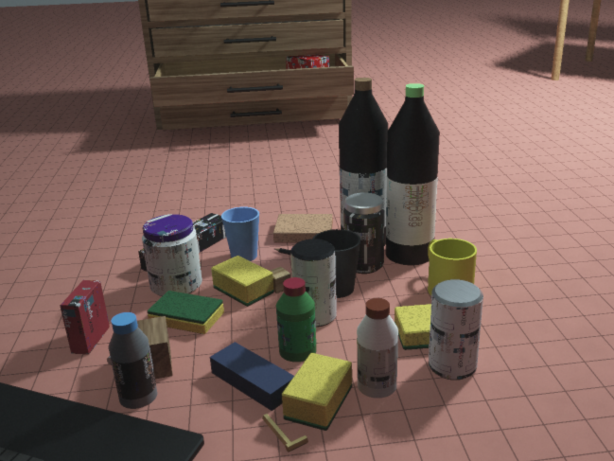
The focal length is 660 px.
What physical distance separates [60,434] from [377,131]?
0.672m

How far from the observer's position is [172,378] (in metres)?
0.912

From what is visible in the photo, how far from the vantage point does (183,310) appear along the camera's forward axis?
1022 mm

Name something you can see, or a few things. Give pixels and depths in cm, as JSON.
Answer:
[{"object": "can", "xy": [455, 328], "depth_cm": 84.1}, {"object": "block", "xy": [251, 374], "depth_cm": 86.8}, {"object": "box", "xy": [85, 316], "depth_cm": 95.5}, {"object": "mug", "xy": [450, 266], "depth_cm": 102.7}]

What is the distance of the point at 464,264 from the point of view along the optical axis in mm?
1026

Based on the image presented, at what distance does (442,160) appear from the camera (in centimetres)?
165.0

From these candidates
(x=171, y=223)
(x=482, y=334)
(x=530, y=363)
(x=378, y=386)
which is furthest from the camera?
(x=171, y=223)

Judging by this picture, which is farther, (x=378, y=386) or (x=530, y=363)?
(x=530, y=363)

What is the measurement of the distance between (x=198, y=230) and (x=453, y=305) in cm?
57.8

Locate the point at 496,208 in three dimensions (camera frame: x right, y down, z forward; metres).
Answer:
(0.397, -0.046, 1.374)

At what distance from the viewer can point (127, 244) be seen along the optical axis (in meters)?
1.290

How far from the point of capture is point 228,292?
1.099 m

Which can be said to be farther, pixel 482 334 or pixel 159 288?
pixel 159 288

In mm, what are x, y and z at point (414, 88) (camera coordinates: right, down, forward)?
(174, -230, 1061)

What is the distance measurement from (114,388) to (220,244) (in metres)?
0.430

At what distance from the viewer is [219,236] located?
1282mm

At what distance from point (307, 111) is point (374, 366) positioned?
1.216 meters

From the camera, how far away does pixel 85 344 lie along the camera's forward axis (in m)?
0.962
